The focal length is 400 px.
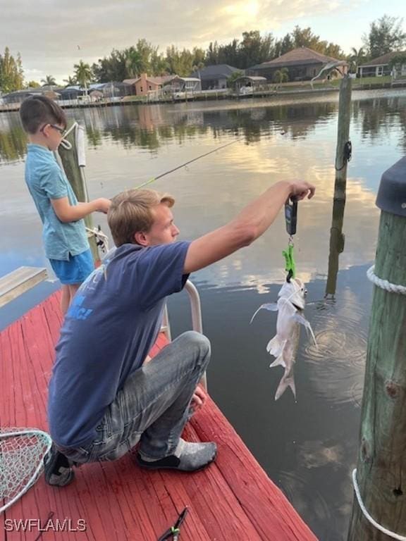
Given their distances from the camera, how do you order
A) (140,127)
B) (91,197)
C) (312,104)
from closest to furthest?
(91,197)
(140,127)
(312,104)

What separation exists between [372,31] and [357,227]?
273 feet

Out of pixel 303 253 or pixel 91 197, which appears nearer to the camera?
pixel 303 253

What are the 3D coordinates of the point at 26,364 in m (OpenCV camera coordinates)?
(-1.47, 0.78, 3.35)

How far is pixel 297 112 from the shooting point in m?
30.7

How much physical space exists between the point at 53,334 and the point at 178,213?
6358 millimetres

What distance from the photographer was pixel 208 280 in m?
6.82

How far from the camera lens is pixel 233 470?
2.25 meters

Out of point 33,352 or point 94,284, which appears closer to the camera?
point 94,284

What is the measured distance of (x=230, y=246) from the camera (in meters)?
1.51

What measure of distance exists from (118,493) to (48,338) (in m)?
1.94

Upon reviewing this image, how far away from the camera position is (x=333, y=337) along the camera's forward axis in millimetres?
5273

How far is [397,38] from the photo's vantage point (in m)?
72.7

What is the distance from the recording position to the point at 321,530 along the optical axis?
122 inches

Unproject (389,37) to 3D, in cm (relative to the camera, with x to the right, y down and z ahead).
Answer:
(3404, -4253, 7331)

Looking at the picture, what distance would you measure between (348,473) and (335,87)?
61203mm

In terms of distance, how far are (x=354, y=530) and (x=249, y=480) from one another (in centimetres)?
55

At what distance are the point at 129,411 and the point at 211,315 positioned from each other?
391 cm

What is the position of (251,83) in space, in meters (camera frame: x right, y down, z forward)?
(8.07, -30.82, 66.12)

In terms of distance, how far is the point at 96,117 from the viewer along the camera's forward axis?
4528 centimetres

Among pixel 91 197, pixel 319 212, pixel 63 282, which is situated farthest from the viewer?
pixel 91 197

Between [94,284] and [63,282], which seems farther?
[63,282]

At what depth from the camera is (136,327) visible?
5.87ft
